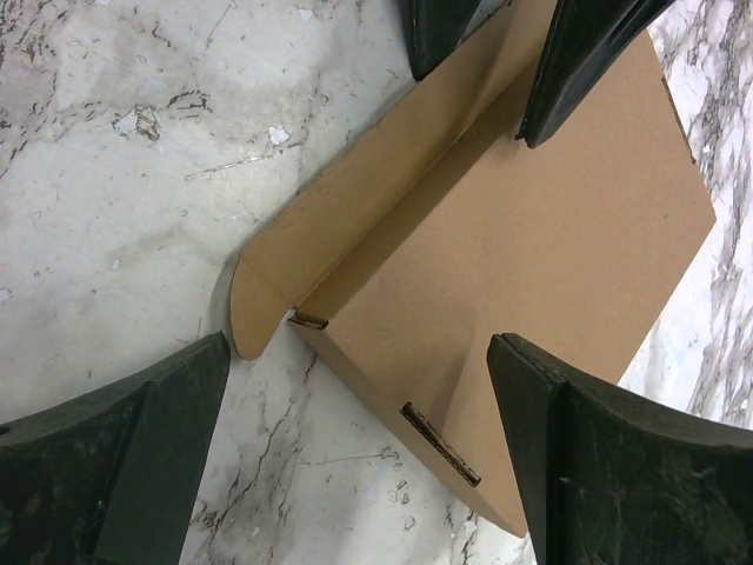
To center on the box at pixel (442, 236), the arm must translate right.
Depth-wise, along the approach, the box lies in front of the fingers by 3.1 centimetres.
